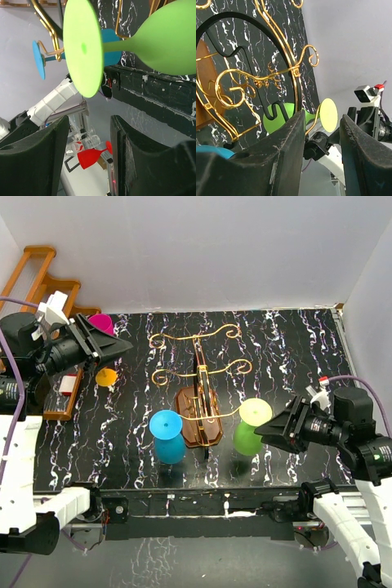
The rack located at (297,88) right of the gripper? No.
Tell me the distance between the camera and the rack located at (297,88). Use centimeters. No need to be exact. 34
